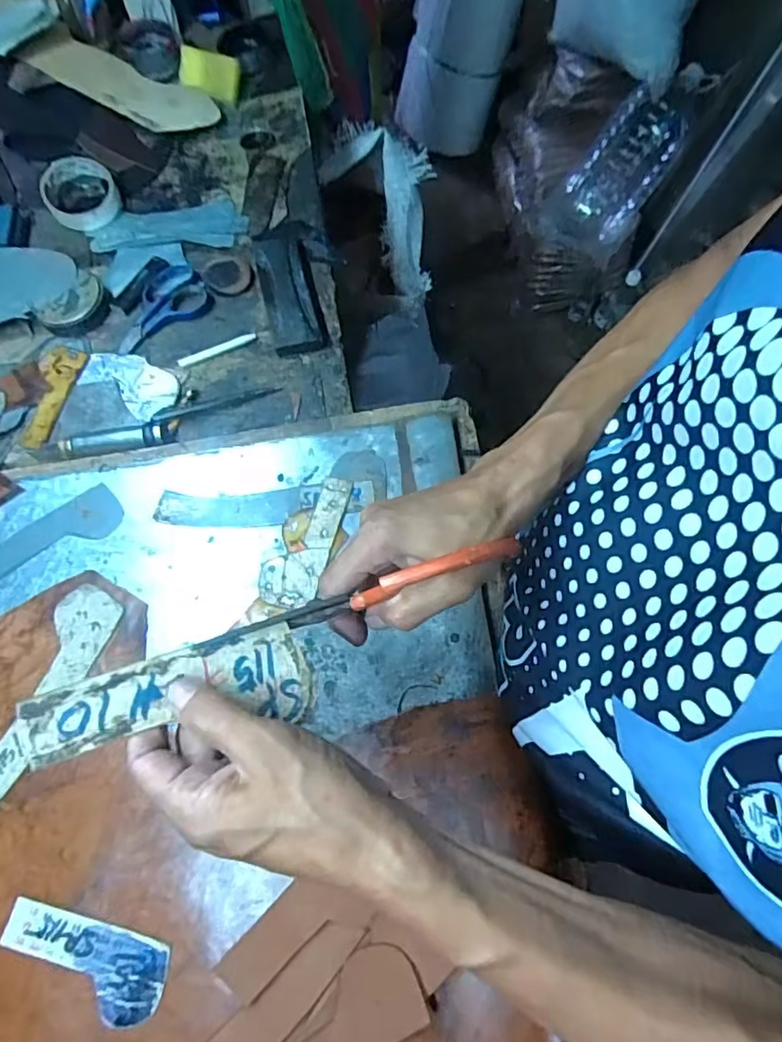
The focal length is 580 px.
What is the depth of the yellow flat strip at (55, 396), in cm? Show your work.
Edge pixels: (72, 348), (23, 447)
Actual size ≈ 11.6 cm
Apparent size = √((72 − 23)² + (447 − 348)²) = 110 px
Distance = focal length × actual size ÷ apparent size = 580 × 11.6 ÷ 110 = 61.2 cm
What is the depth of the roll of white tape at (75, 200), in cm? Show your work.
Edge pixels: (40, 195), (120, 195)
Actual size ≈ 10.0 cm
Apparent size = 120 − 40 = 80 px
Distance = focal length × actual size ÷ apparent size = 580 × 10.0 ÷ 80 = 72.5 cm
